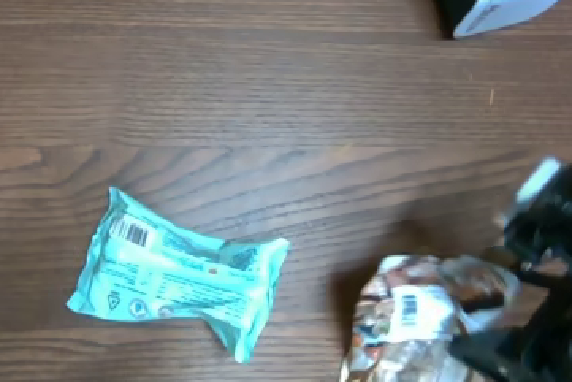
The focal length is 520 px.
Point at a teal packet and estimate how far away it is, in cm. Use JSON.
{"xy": [163, 271], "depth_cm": 32.7}
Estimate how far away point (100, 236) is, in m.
0.342
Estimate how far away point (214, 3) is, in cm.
37.9
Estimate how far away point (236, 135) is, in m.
0.374
